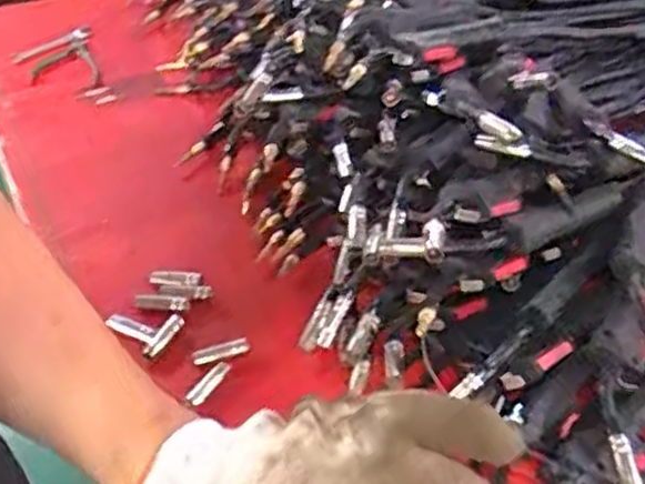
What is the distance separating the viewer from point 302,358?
2.556 feet

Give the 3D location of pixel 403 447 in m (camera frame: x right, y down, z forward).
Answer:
(0.037, 0.093, 0.367)

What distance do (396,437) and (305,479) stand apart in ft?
0.148

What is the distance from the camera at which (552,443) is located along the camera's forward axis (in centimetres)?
67.5

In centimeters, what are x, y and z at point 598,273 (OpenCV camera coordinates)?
(24.3, 2.8, 70.7)

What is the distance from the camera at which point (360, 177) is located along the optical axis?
0.821 meters

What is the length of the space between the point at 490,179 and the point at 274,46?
0.322 m

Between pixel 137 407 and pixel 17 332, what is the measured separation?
7.1 cm

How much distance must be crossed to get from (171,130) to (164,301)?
32.7 centimetres

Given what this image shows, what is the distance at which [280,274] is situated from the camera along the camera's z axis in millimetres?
839

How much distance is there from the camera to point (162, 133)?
109.8 centimetres

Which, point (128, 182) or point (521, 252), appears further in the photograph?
point (128, 182)

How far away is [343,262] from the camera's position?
0.800 m

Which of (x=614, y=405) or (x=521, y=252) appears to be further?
(x=521, y=252)

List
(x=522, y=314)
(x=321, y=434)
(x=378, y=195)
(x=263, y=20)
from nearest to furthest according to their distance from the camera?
(x=321, y=434) → (x=522, y=314) → (x=378, y=195) → (x=263, y=20)

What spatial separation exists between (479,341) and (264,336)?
21.2cm

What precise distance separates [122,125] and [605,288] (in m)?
0.694

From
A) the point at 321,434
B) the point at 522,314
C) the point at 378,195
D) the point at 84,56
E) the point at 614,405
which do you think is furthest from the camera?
the point at 84,56

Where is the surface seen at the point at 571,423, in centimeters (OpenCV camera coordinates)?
(20.7, 15.1, 66.8)

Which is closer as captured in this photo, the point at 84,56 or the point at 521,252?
the point at 521,252

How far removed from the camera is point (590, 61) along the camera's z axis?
103.0 cm

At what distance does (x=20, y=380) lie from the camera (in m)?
0.421

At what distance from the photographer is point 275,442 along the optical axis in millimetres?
384
